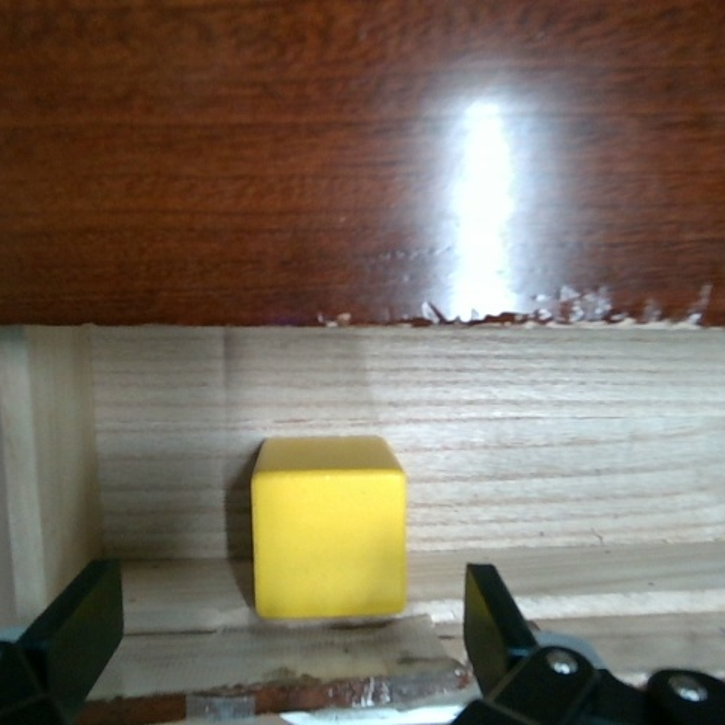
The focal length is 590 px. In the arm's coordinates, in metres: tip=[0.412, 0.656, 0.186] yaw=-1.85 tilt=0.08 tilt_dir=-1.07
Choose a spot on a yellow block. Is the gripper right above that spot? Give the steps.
Yellow block: at (328, 494)
Going straight down, the gripper lands at: (299, 553)
Offset right in the image ≈ 0.009 m
Offset up in the image ≈ 0.018 m
Image right, in the arm's axes = (cos(yaw), sin(yaw)) = (cos(-1.85), sin(-1.85)) = (-0.276, -0.961)
Image up, in the arm's axes = (-sin(yaw), cos(yaw)) = (0.961, -0.276)
Move = offset right * image right + offset up * image up = 0.009 * (-0.276, -0.961) + 0.018 * (0.961, -0.276) = (0.015, -0.014) m
New position = tip + move = (0.412, 0.656) + (0.015, -0.014) = (0.427, 0.642) m
Length of the move = sqrt(0.015^2 + (-0.014)^2) = 0.021 m
Lined up (within 0.02 m)? 0.021 >= 0.02, so no
